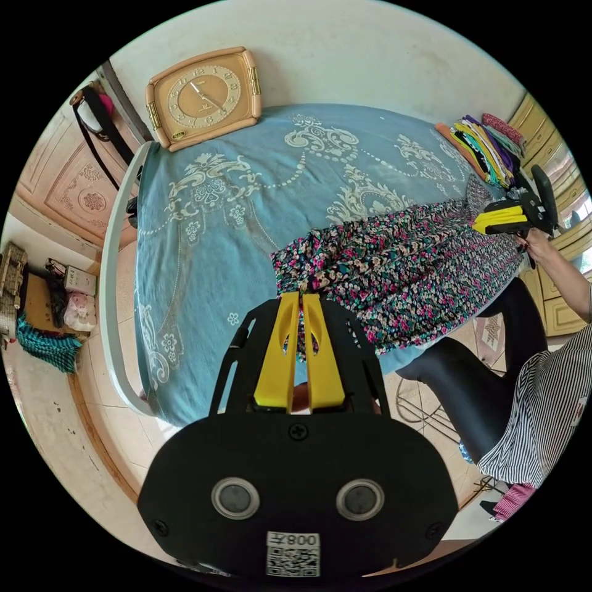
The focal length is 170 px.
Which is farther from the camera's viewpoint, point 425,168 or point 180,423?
point 425,168

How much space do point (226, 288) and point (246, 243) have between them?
0.322ft

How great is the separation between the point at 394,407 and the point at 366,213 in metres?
0.998

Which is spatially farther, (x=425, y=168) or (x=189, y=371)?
(x=425, y=168)

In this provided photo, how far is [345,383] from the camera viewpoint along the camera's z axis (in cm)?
6.7

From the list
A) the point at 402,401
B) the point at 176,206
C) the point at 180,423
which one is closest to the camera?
the point at 180,423

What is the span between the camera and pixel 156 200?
0.336 m

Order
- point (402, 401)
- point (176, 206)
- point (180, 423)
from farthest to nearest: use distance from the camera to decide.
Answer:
1. point (402, 401)
2. point (176, 206)
3. point (180, 423)

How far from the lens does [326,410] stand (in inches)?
2.42

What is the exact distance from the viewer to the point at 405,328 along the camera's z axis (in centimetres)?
28.4

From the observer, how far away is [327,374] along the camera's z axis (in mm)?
71

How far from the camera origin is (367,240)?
303 mm

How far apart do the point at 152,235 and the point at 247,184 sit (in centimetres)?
26.8

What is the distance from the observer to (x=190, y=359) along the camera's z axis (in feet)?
0.910

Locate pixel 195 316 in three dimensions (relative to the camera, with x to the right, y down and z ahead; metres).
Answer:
(-0.198, 0.029, 0.294)

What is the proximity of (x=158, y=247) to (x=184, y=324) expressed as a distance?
0.202m

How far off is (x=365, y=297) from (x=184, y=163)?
64.0 cm

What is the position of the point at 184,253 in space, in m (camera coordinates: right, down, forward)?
(-0.245, -0.103, 0.315)

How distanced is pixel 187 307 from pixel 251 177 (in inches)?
13.23

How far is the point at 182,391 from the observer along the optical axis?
0.858 ft

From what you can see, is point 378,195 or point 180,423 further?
point 378,195

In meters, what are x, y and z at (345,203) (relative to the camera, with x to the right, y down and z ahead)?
(0.103, -0.223, 0.352)

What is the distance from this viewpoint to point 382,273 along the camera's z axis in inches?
11.49
